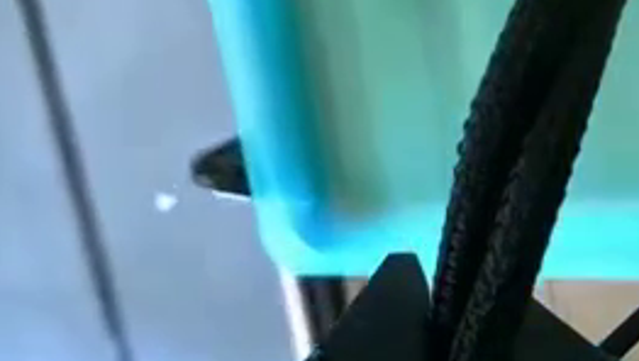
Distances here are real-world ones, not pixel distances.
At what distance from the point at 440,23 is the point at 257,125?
103mm

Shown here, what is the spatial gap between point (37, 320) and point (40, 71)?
72.5cm

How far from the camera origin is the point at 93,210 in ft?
6.482

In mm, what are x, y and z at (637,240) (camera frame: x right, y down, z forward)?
(146, 27, 351)

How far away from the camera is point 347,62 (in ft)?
1.340

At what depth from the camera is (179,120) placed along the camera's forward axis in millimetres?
1721

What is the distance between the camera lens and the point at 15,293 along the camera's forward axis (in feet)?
7.485

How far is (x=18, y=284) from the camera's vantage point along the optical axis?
2258mm

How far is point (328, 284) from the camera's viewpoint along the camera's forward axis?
1.479 ft

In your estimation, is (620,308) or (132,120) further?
(132,120)

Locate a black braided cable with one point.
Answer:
(567, 108)

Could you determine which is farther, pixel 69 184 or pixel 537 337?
pixel 69 184

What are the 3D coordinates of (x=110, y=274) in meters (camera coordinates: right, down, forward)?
(-0.515, 0.233, 2.008)

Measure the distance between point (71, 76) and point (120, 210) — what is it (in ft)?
1.098

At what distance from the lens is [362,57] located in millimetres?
403

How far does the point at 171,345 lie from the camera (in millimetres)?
1947

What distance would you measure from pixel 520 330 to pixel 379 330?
0.047ft

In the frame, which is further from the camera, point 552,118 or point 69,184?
point 69,184
